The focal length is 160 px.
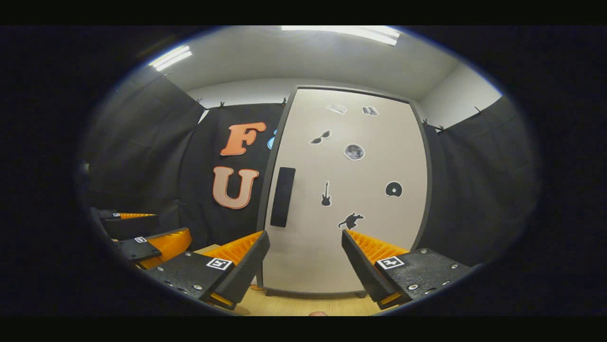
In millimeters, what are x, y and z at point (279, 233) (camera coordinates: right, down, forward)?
(-52, 140, 289)

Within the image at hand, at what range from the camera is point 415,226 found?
0.836 feet

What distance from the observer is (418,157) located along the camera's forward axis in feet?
0.952

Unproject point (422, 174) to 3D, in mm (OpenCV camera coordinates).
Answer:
(282, -2, 279)

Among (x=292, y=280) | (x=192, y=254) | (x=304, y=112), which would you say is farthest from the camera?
(x=304, y=112)

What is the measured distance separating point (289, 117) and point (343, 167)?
8.09 inches

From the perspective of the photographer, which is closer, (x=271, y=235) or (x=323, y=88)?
(x=271, y=235)

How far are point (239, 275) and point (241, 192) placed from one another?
2.786 feet

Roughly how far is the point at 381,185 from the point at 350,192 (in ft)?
0.234

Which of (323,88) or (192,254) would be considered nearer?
(192,254)

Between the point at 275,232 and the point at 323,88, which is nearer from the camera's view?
the point at 275,232

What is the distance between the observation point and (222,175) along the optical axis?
0.879 m

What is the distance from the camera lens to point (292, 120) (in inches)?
14.40

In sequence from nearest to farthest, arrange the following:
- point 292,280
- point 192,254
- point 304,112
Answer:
point 192,254 → point 292,280 → point 304,112

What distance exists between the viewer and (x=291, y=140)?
0.346 metres

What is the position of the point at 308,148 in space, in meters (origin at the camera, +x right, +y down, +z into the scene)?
(0.010, -0.066, 0.334)

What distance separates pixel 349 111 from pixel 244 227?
0.880 m

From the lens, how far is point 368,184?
29.6cm

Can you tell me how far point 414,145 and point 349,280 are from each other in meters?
0.400

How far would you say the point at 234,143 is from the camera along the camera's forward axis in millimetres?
909

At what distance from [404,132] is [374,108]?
0.113m

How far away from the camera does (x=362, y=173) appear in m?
0.304

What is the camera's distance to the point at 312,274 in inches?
10.35
